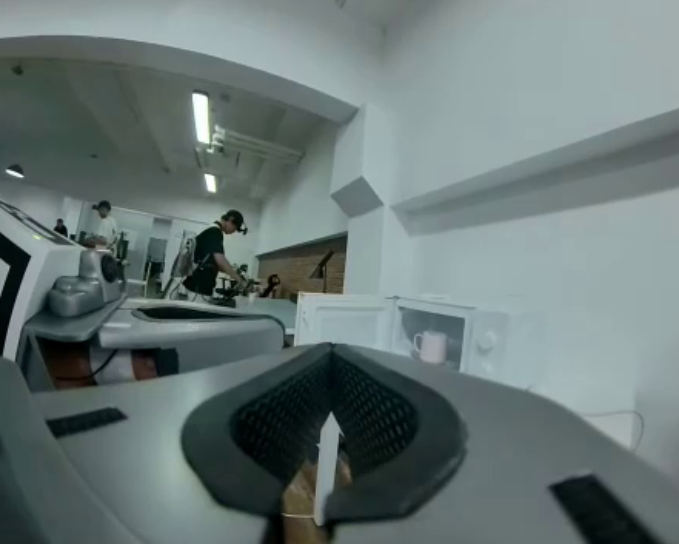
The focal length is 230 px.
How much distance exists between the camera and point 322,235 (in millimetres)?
2168

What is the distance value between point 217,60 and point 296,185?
2386 millimetres

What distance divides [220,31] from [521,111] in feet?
5.329

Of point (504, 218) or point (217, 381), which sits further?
point (504, 218)

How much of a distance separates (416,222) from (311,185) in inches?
69.20

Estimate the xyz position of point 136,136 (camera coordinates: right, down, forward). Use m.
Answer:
(-4.246, -2.613, 3.348)

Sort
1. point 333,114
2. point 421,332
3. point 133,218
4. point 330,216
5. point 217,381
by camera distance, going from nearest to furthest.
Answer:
point 217,381 → point 421,332 → point 333,114 → point 330,216 → point 133,218

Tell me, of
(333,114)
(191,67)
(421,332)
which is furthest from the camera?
(333,114)

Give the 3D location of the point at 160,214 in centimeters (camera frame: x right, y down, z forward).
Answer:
(-453.9, -129.5, 491.4)

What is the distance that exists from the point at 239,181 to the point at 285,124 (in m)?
2.491

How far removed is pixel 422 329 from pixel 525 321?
1.112ft

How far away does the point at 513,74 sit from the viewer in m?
0.562

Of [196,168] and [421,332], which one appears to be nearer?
[421,332]

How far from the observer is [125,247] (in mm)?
4821

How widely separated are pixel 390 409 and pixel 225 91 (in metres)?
3.164

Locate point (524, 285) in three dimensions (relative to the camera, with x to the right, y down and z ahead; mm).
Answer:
(678, 73, 733)

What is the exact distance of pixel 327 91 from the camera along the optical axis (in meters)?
1.160

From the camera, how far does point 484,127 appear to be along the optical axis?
0.713 meters

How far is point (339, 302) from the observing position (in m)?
0.760

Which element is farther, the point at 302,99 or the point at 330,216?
the point at 330,216

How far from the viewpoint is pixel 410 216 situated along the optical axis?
4.262ft

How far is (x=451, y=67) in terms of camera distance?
81.8cm

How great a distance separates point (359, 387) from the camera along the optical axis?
93 mm
